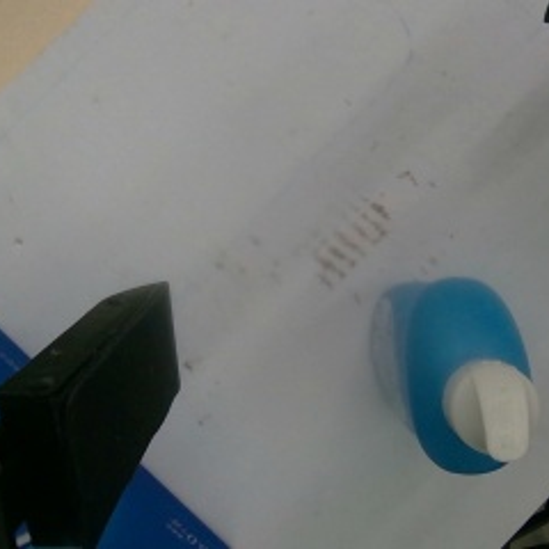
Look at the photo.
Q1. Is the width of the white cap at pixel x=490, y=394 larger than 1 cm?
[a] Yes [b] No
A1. a

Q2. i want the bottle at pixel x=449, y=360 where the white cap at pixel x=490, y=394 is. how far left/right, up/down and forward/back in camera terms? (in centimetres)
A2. 0.9 cm right, 0.8 cm down and 2.2 cm back

